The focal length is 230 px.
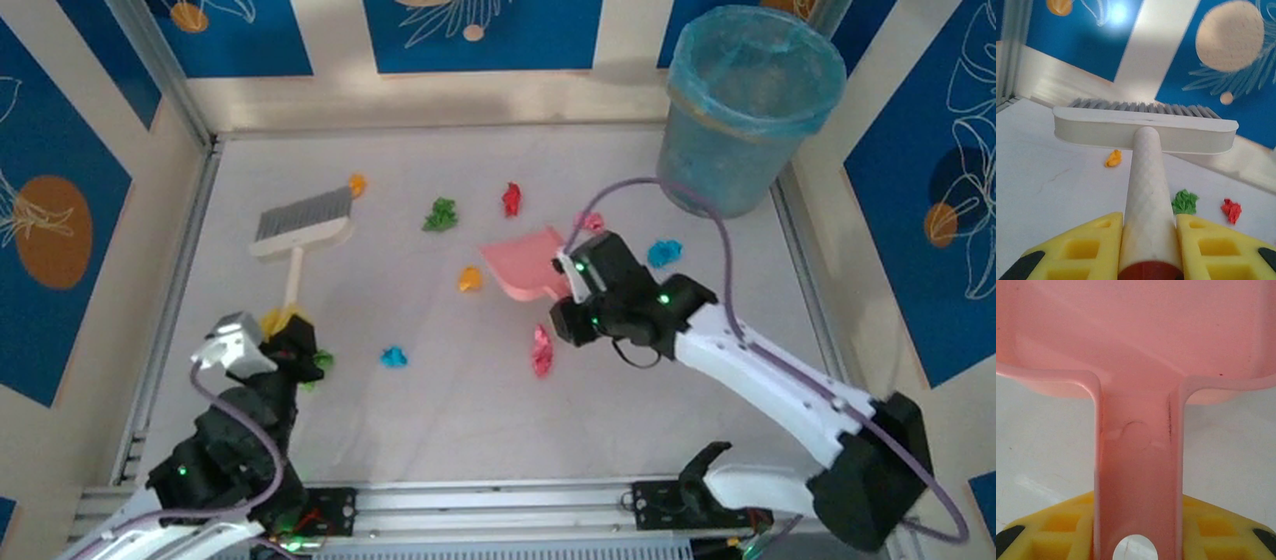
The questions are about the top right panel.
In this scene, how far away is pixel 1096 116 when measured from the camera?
0.180 m

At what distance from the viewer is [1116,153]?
21.71 inches

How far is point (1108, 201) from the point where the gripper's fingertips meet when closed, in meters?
0.362

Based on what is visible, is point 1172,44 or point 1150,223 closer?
point 1150,223

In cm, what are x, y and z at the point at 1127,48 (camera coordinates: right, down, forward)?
(-2.3, -24.0, 60.2)

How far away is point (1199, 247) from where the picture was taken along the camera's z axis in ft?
0.224

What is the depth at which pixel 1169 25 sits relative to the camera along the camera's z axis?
56.8cm

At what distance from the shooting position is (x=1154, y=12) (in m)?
0.559

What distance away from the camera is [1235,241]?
7.0 cm

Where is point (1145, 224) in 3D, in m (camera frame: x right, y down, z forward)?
(0.004, 0.031, 0.083)

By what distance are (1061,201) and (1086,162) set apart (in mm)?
132

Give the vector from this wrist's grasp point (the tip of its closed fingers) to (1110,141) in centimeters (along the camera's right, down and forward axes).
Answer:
(-2.6, -3.4, 9.0)

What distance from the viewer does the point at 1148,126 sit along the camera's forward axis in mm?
173

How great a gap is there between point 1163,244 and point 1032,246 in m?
0.308

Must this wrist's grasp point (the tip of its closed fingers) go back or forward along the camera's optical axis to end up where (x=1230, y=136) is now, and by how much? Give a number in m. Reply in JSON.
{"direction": "forward", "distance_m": 0.087}

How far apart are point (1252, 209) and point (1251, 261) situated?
2.106 feet

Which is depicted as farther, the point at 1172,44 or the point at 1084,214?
the point at 1172,44

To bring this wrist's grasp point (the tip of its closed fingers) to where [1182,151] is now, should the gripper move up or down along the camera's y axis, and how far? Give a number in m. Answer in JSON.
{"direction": "up", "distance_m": 0.026}

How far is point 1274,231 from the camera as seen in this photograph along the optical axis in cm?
56.1

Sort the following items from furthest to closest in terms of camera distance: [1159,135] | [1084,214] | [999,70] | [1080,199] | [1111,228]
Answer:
[999,70] → [1080,199] → [1084,214] → [1159,135] → [1111,228]

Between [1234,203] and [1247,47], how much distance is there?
0.399m

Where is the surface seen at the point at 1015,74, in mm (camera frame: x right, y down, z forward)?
(-332, -181, 646)

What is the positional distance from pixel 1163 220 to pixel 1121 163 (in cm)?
47.9

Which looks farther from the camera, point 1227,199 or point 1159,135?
point 1227,199

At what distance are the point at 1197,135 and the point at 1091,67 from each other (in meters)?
0.523

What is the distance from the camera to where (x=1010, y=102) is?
62.7 centimetres

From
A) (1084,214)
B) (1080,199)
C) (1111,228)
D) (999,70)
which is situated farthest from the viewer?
(999,70)
